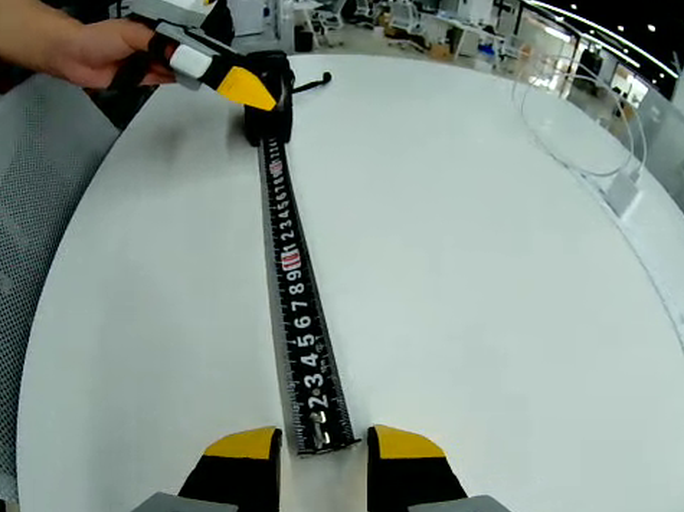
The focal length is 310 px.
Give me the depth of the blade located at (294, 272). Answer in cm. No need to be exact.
Around 17 cm.
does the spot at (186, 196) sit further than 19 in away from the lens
Nope.
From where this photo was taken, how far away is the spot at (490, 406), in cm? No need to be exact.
Around 13 cm.
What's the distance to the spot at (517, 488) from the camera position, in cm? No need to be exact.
Around 10 cm.
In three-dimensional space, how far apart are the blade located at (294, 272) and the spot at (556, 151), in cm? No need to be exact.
Around 40 cm.
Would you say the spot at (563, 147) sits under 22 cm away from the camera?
Nope.
